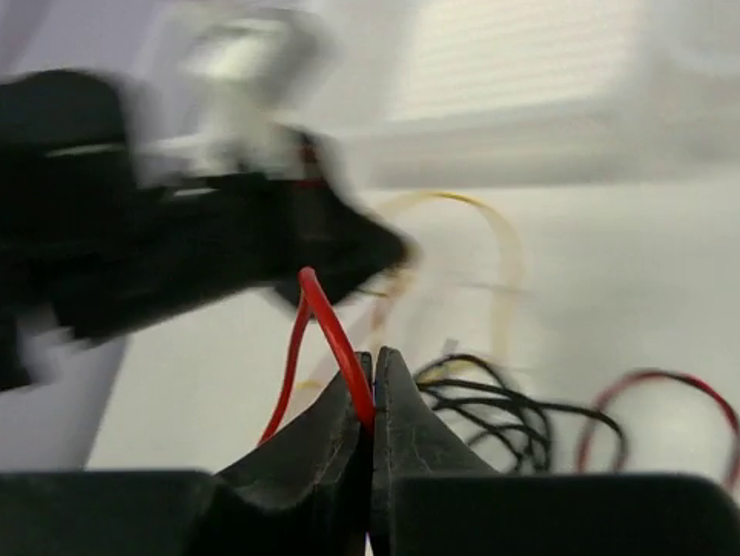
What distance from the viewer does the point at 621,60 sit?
48.0 cm

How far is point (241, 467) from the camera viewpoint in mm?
79

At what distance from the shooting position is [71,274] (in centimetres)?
25.7

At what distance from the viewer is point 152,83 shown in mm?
851

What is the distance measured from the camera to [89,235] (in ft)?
0.809

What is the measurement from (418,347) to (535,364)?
0.111 meters

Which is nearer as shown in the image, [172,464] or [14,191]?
[14,191]

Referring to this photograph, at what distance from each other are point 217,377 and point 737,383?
0.515 meters

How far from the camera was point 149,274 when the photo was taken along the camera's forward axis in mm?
272

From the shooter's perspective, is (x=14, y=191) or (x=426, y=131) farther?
(x=426, y=131)

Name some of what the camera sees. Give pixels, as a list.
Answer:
- red cable (320, 317)

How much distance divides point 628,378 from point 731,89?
0.192 m

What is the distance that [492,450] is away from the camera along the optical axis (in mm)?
450

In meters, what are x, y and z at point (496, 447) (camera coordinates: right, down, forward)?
(0.095, 0.127, 0.449)

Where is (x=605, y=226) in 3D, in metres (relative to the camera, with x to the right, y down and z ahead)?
(0.179, -0.039, 0.452)

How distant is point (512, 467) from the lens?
1.429ft

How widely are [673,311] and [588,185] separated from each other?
0.123 metres
